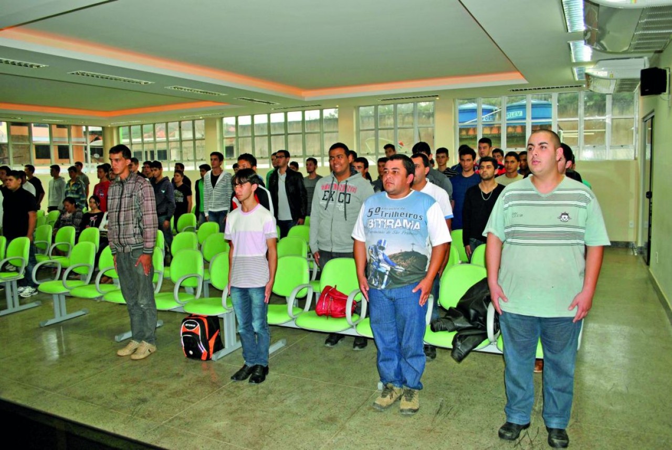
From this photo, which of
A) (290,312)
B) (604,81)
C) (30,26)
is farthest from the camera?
(604,81)

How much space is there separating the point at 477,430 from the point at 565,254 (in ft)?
3.75

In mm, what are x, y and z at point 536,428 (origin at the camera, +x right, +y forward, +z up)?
(1145, 2949, -1162)

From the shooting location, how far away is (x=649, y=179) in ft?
24.7

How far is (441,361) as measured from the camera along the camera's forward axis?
399cm

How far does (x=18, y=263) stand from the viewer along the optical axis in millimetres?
5902

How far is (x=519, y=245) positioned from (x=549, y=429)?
1015mm

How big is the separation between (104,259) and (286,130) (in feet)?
33.6

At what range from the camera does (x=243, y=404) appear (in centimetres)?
336

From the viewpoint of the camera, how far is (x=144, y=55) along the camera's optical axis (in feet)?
25.9

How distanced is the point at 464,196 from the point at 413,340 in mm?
2212

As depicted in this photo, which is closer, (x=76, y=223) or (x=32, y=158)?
(x=76, y=223)

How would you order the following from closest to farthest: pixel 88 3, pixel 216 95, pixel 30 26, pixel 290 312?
1. pixel 290 312
2. pixel 88 3
3. pixel 30 26
4. pixel 216 95

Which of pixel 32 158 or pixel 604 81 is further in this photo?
pixel 32 158

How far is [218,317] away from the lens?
173 inches

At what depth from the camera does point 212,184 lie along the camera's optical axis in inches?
295

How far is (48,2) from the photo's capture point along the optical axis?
4.52m

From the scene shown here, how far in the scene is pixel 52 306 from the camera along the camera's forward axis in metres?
5.94

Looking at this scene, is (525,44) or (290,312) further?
(525,44)

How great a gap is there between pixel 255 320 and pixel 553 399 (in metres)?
1.97

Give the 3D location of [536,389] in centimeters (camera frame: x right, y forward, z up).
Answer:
(136, 349, -111)

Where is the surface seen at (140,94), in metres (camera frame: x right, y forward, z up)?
(-4.37, 11.52, 2.91)

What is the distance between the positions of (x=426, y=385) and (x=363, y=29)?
182 inches
